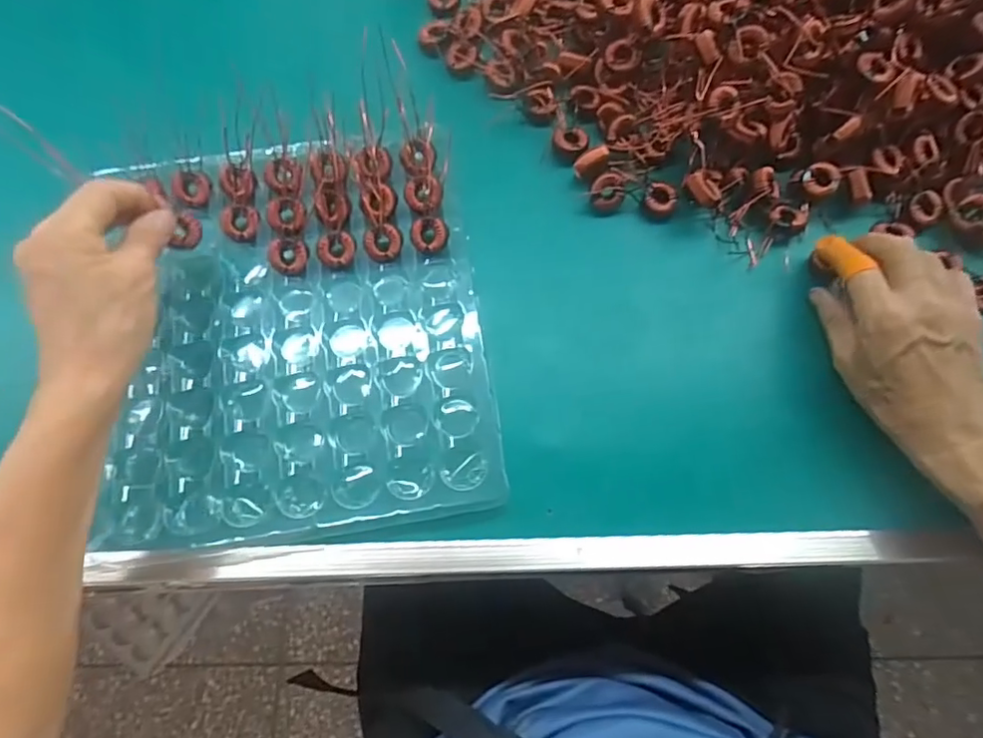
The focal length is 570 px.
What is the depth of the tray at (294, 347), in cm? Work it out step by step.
Endpoints: (103, 480), (506, 480)
Actual span: about 27.9 cm
Apparent span = 506 - 103 = 403 px
Distance from the camera = focal length * actual span / apparent span = 570 * 27.9 / 403 = 39.5 cm
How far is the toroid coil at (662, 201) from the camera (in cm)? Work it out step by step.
Endpoints: (659, 182), (659, 220)
Actual span: about 2.8 cm
Apparent span = 220 - 182 = 38 px
Distance from the camera = focal length * actual span / apparent span = 570 * 2.8 / 38 = 42.0 cm
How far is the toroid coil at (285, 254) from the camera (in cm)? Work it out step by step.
Endpoints: (267, 257), (309, 257)
Actual span: about 2.9 cm
Apparent span = 309 - 267 = 42 px
Distance from the camera = focal length * actual span / apparent span = 570 * 2.9 / 42 = 39.4 cm
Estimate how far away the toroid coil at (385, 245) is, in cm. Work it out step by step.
Endpoints: (384, 223), (384, 263)
Actual span: about 2.9 cm
Apparent span = 263 - 223 = 40 px
Distance from the camera = focal length * actual span / apparent span = 570 * 2.9 / 40 = 41.3 cm
